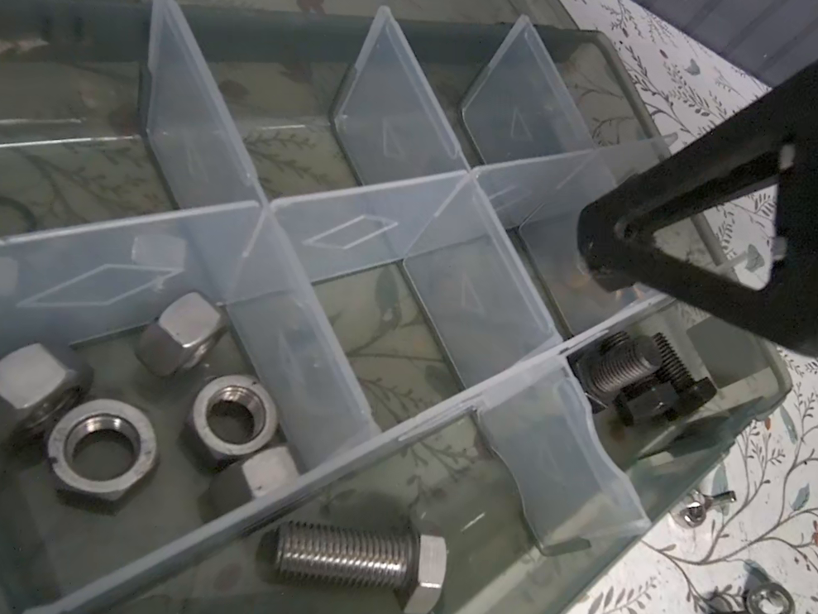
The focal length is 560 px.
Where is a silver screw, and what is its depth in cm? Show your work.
Pixel: (359, 559)
Endpoints: (272, 560), (445, 577)
Apparent size = √((445 - 272)² + (577 - 560)²) = 174 px
Physical size ≈ 5.0 cm
Depth = focal length · physical size / apparent size = 560 · 5.0 / 174 = 16.1 cm
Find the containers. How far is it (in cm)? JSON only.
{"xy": [203, 141], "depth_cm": 15.4}
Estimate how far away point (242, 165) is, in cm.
14.0
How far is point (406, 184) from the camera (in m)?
0.168
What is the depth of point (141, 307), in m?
0.154
